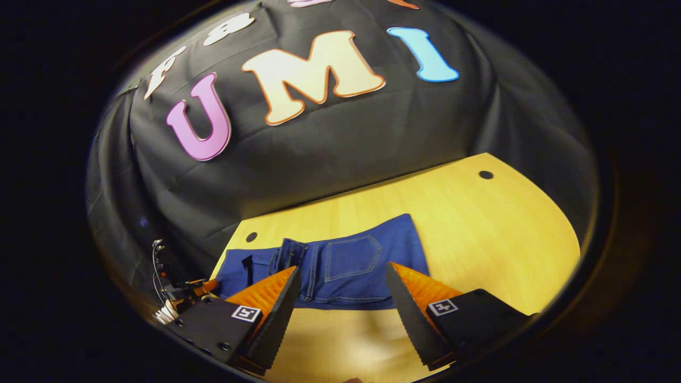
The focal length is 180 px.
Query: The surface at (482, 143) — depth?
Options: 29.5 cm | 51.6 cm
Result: 51.6 cm
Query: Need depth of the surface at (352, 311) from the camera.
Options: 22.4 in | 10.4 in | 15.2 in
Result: 10.4 in
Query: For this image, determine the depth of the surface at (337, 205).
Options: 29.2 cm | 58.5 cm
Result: 58.5 cm
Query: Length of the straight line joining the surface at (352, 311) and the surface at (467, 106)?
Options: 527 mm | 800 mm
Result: 800 mm
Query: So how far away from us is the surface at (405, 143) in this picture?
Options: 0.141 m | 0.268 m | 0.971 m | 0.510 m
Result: 0.510 m
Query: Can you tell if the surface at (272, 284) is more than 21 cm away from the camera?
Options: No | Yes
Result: No
